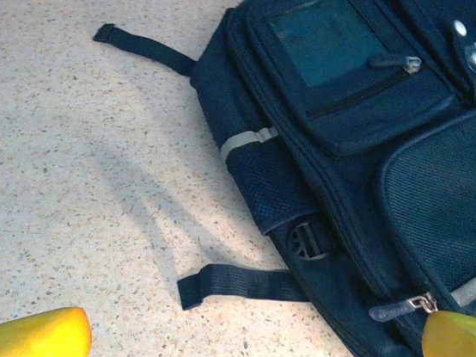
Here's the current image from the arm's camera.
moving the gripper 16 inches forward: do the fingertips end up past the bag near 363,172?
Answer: yes
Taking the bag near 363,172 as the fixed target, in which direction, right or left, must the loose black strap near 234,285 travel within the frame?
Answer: right
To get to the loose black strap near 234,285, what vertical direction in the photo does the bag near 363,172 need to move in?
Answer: down
